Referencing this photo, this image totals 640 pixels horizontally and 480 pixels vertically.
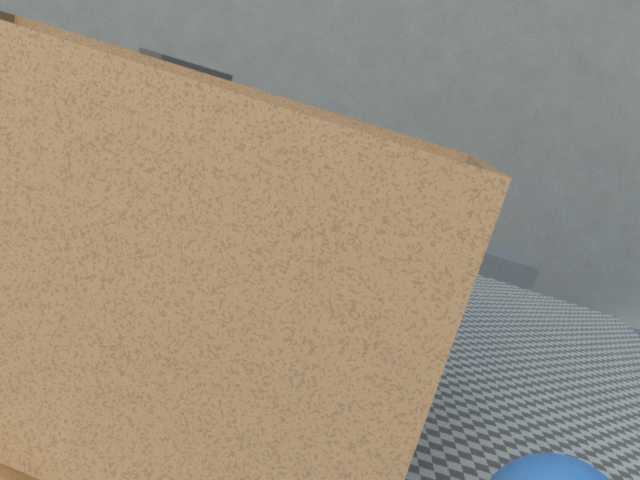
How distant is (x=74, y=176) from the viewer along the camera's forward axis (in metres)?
0.257

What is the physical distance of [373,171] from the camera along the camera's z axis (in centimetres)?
23.6

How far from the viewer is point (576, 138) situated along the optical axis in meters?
4.551

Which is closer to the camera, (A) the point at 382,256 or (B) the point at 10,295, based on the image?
(A) the point at 382,256

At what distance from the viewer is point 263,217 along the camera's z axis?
0.806 ft

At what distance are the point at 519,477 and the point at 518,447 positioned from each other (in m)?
0.184

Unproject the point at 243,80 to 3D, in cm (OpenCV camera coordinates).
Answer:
(-42.7, -89.1, 385.6)

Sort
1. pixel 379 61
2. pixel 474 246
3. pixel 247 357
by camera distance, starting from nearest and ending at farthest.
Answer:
pixel 474 246 → pixel 247 357 → pixel 379 61

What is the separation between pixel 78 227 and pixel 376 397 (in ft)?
0.418

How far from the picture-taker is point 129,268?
258 mm

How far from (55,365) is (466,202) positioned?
169mm

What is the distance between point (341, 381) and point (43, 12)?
3733mm

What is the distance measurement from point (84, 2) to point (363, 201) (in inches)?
146.10

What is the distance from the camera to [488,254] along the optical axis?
73.46 inches

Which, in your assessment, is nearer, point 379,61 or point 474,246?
point 474,246

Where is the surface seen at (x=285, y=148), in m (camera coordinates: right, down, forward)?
(-0.012, -0.032, 0.241)

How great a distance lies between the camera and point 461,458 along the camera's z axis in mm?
415

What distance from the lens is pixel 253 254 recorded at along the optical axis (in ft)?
0.814

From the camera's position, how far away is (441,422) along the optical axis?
18.06 inches

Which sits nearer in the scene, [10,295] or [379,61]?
[10,295]

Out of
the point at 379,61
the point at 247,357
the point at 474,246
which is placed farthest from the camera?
the point at 379,61

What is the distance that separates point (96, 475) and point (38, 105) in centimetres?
14.5

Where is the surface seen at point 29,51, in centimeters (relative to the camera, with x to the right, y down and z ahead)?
(-10.7, -6.9, 25.4)
